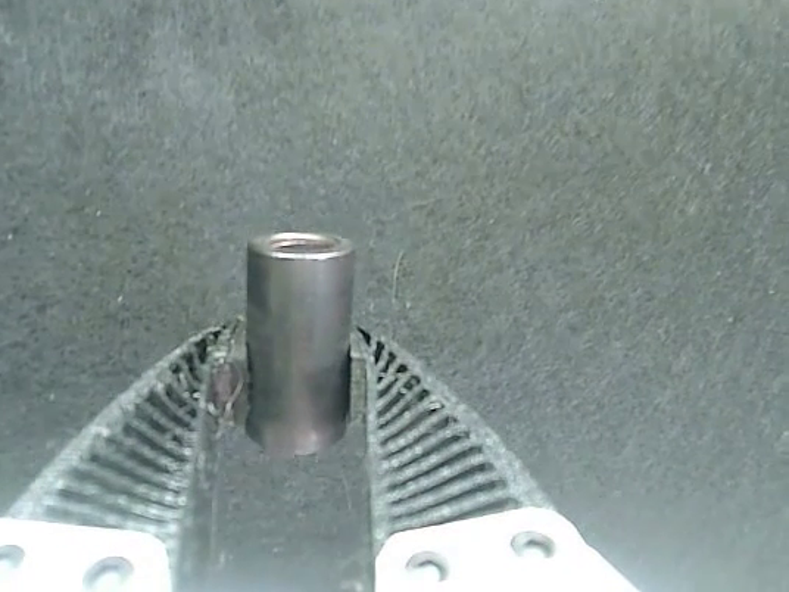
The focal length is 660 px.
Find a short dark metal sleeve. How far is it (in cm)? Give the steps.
Position in the image: (301, 312)
Edges: (247, 344), (348, 346)
Size in the image = √((348 - 247)² + (346 - 344)²) = 101 px
Actual size ≈ 1.8 cm
Depth = focal length × actual size / size in the image = 660 × 1.8 / 101 = 11.8 cm
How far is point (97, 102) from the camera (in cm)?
15.8
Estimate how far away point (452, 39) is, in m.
0.193
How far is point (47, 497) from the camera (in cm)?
8.6
